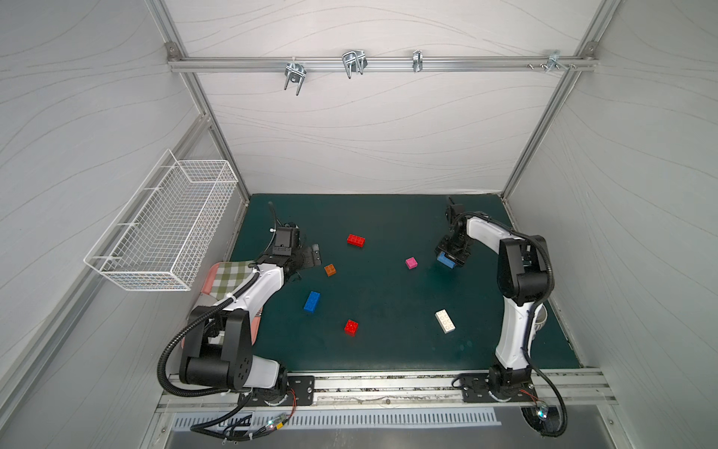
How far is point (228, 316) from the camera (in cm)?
46.4
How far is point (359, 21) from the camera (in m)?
0.762
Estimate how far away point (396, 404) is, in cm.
73.2
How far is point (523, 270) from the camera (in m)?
0.566
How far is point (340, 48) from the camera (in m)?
0.810
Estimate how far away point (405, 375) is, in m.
0.784
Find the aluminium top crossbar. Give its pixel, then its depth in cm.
(173, 63), 77.9 cm
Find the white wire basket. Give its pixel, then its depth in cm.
(152, 243), 67.8 cm
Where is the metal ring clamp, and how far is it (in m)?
(417, 63), 0.799 m
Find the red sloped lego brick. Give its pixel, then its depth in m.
(358, 241), 1.068 m
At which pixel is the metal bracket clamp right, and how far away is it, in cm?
(554, 60), 78.5 cm
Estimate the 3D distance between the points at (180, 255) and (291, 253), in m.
0.239
